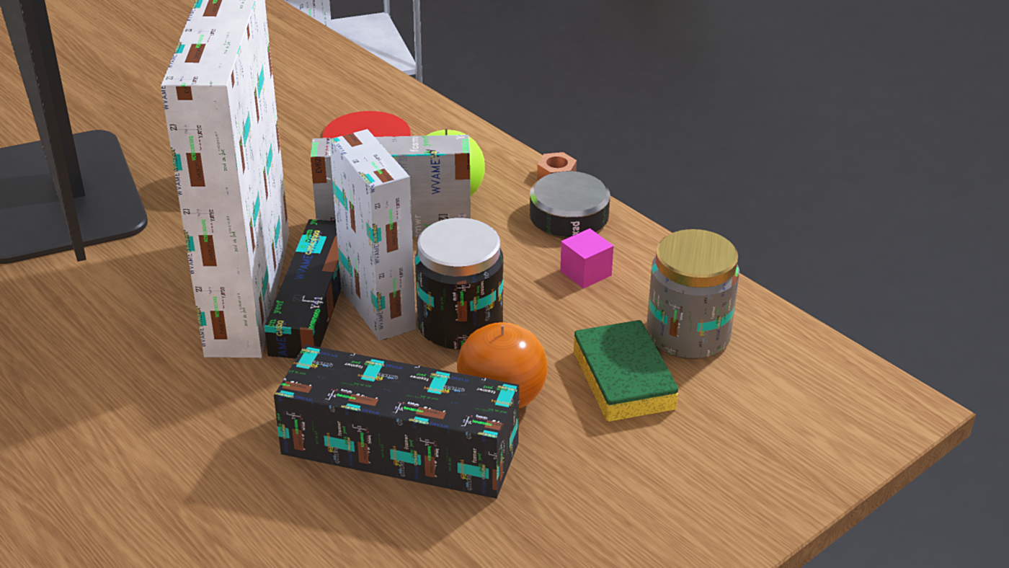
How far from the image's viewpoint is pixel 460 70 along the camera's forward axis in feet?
10.248

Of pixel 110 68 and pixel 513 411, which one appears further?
pixel 110 68

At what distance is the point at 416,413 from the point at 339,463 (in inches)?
3.78

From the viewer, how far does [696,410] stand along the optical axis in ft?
4.209

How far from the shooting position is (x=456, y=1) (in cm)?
339.1

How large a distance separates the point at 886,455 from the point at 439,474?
0.391 meters

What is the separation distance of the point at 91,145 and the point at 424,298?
0.523m

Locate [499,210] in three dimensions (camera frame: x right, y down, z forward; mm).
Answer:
(-5, -80, 1537)

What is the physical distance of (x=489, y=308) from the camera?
1.326 meters

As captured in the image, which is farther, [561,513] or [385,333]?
[385,333]

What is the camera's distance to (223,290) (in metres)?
1.289

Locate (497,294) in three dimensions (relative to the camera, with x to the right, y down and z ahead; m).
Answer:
(-0.006, 0.010, 1.328)

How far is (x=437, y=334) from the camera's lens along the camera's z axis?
133.6 cm

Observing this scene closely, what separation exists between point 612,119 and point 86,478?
1912 millimetres

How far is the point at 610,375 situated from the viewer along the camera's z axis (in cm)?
128.0

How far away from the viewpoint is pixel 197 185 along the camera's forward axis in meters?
1.220

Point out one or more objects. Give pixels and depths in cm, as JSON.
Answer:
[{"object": "can", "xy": [569, 204], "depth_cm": 148.4}, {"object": "box", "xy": [374, 233], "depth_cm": 128.2}]
